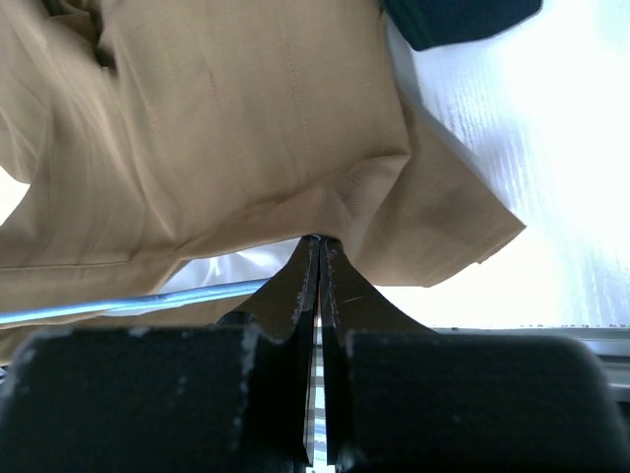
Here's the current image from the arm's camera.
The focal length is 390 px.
Along the viewing direction, how far away is point (115,188)?
Answer: Depth: 27.5 cm.
I'd like the distance from the camera to point (146,412).
Answer: 3.5 cm or so.
Point (503,194) and point (66,118): distance?
Answer: About 29.5 cm.
Let me know the depth of point (81,346).
Answer: 3.8 cm or so.
Out of point (66,118) and point (503,194), which is closer in?
Answer: Closer: point (503,194)
